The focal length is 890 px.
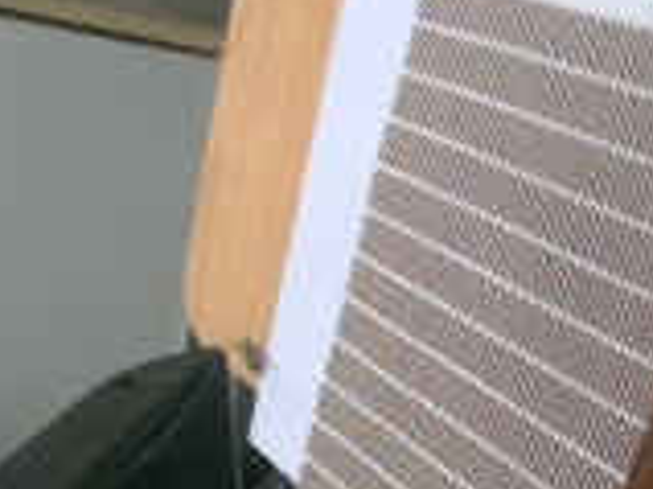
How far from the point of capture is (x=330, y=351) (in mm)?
264

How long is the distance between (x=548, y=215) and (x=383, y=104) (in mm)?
67

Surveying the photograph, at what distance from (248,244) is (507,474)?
161 mm

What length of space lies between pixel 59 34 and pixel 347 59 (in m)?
1.069

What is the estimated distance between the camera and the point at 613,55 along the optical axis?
18.5 cm

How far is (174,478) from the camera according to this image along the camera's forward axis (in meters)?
0.085

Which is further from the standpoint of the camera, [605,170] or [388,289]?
[388,289]

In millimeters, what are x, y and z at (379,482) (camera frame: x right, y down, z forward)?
(15, 66, 243)

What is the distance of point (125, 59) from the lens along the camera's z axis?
1.307 metres

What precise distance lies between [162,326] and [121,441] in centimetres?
132.3

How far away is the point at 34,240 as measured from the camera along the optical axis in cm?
128.2

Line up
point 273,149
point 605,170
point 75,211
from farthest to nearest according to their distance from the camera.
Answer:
point 75,211 > point 273,149 > point 605,170

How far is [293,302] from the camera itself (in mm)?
277

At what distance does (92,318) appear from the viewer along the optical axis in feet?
4.394

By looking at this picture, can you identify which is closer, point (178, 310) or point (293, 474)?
point (293, 474)

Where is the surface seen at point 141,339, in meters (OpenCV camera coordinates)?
(-0.259, 0.141, 1.375)

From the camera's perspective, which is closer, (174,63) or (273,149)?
(273,149)

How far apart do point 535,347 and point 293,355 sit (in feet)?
0.320

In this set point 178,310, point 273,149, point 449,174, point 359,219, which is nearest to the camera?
point 449,174

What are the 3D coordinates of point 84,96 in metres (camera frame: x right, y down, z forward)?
(-0.303, -0.188, 1.281)

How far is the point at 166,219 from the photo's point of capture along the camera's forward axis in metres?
1.360

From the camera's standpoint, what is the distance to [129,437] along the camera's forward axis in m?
0.081

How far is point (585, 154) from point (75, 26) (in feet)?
3.803
